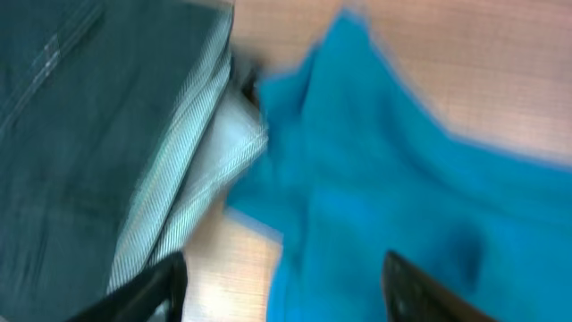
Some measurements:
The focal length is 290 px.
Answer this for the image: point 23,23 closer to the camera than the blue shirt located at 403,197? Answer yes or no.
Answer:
Yes.
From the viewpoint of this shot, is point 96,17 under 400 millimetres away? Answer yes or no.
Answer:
Yes.
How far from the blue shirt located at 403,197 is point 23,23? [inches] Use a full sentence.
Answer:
Point 23,23 and the blue shirt located at 403,197 sit about 13.3 inches from each other.
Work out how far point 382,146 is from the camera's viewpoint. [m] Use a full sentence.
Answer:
Along the camera's viewing axis, point 382,146 is 0.300 metres out.
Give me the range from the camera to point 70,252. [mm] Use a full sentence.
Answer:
The distance from the camera to point 70,252 is 162 millimetres.
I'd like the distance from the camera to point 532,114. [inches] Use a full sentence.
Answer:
From the viewpoint of this photo, point 532,114 is 12.4 inches away.
